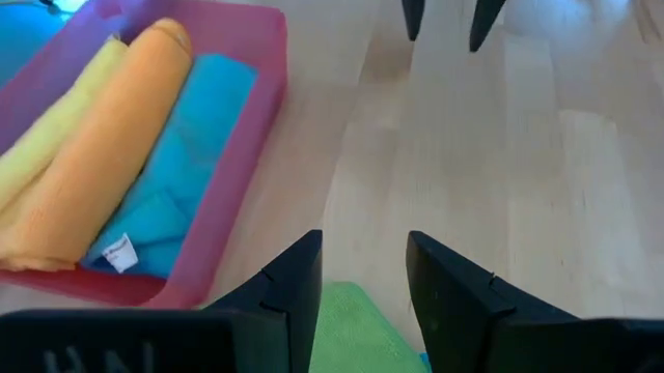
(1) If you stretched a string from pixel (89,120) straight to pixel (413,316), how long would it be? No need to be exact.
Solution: I'd say 0.26 m.
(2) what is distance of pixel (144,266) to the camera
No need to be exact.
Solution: The camera is 0.22 m from pixel (144,266).
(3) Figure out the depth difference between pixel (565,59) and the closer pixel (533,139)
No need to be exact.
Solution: About 0.05 m further away.
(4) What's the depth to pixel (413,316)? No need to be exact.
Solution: Close to 0.22 m.
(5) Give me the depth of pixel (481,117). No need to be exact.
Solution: Roughly 0.31 m from the viewpoint.
